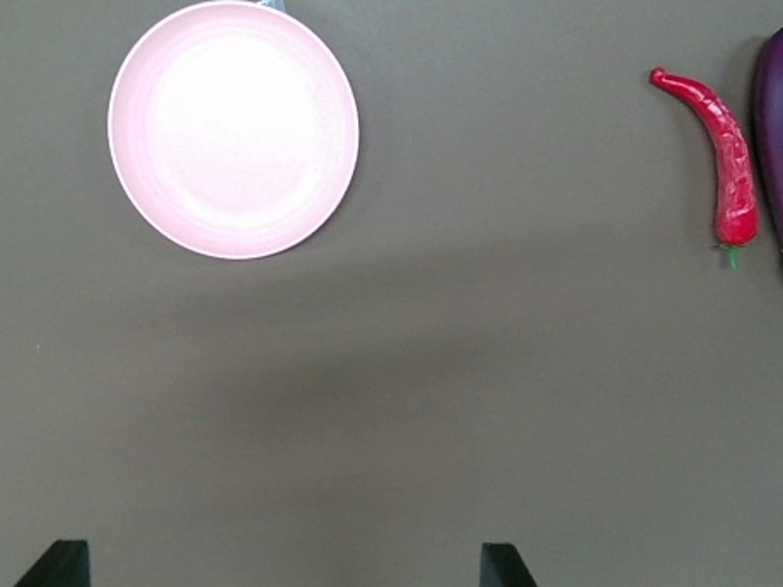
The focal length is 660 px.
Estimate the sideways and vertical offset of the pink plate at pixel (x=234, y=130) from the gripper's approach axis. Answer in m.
0.068 m to the left, 0.173 m up
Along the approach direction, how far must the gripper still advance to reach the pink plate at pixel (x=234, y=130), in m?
about 0.391 m
